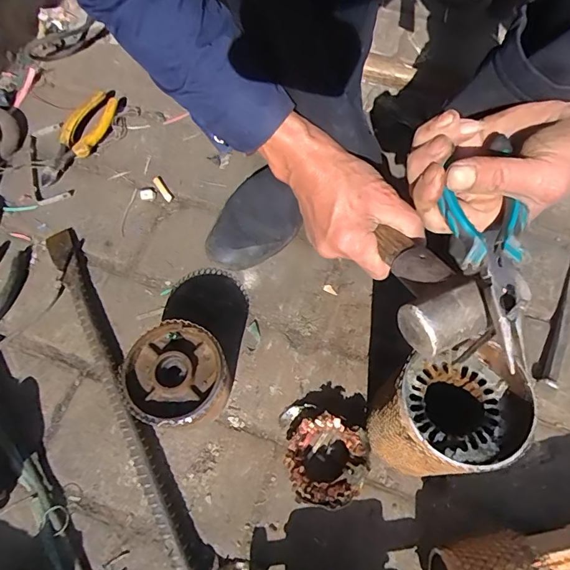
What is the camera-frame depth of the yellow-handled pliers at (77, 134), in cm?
62.5
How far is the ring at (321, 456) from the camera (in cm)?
45.7
